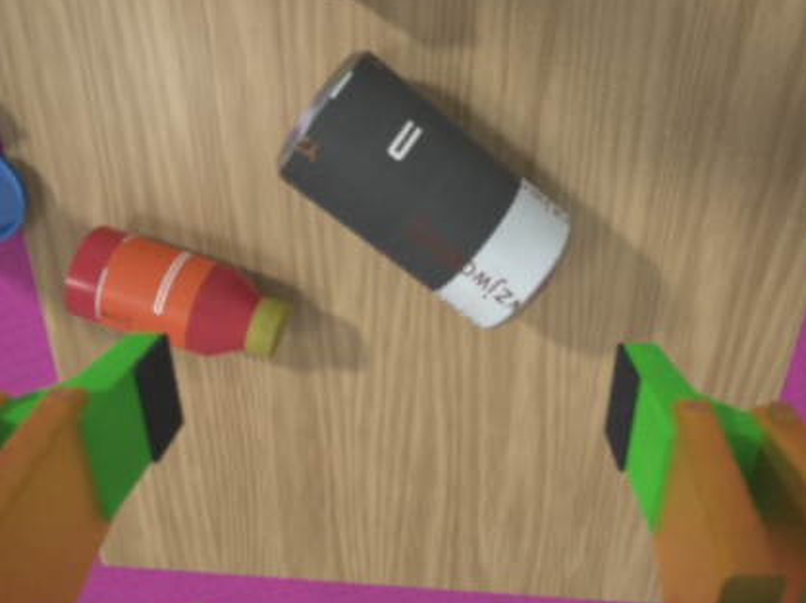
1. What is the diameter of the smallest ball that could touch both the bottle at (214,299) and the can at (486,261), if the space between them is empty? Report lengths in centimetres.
about 5.9 cm
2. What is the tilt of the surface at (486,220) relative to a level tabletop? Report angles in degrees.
about 27°
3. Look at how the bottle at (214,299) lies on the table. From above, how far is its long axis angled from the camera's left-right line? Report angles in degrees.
about 18°
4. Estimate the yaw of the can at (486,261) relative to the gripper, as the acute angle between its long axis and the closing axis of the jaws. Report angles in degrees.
about 37°
